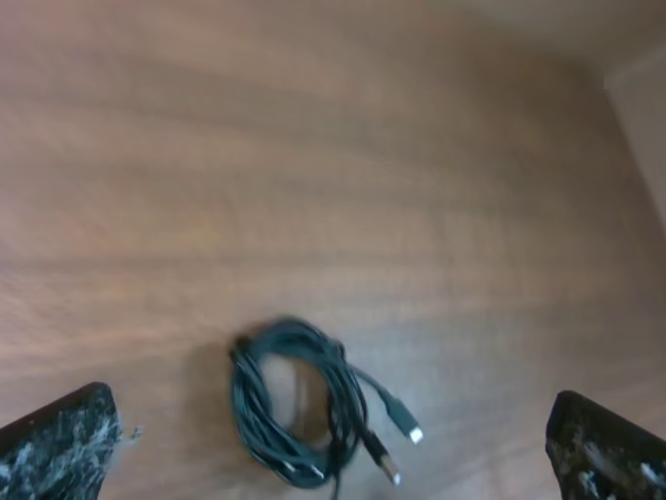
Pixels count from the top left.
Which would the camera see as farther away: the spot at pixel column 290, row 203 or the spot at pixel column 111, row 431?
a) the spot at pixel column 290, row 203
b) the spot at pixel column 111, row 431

a)

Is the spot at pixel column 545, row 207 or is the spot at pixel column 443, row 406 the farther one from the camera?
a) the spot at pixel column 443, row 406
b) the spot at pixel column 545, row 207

b)

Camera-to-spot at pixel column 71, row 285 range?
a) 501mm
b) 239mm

b)

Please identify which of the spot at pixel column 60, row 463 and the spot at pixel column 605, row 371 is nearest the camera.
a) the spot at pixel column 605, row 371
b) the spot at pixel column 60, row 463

b)

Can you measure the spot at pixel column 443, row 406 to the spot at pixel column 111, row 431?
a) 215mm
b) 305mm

b)

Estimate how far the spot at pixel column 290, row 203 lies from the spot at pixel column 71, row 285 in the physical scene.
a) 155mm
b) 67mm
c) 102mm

a)

